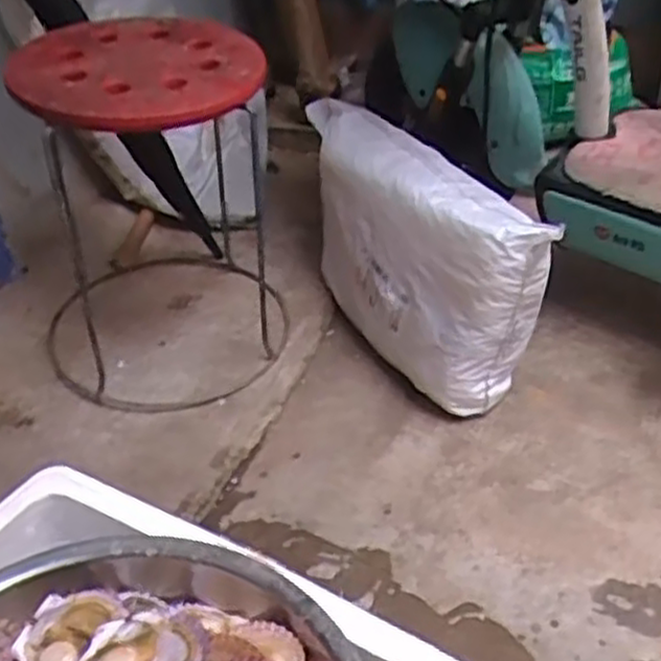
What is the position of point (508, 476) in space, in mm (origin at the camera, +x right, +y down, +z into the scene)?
(238, 195, 1063)

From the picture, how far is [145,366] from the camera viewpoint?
1248 mm

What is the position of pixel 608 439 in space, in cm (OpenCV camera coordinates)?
(38.2, 15.0, 109.4)

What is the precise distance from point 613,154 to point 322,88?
32.19 inches

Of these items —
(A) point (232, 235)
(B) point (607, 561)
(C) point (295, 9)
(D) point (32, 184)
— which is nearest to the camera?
(B) point (607, 561)

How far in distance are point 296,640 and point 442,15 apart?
1.04 meters

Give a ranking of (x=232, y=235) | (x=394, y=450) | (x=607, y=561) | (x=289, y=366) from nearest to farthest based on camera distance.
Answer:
(x=607, y=561) → (x=394, y=450) → (x=289, y=366) → (x=232, y=235)

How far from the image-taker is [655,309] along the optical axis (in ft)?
4.07

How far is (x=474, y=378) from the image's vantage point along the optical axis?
1.11 m

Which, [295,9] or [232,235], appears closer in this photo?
[232,235]

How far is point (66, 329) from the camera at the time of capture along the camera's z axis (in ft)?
4.25

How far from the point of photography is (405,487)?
3.468 feet

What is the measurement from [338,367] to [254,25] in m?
1.19

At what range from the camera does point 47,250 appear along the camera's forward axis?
1372 mm

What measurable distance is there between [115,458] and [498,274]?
1.901ft

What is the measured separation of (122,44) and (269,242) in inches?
19.07

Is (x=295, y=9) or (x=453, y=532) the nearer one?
(x=453, y=532)

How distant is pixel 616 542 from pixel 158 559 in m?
0.58

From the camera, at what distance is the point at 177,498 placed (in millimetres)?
1072

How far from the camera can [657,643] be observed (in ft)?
2.81

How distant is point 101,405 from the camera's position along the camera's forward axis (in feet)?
3.83

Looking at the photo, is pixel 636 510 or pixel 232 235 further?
pixel 232 235

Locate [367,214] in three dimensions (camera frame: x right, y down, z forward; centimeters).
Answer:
(5.5, -17.1, 119.1)
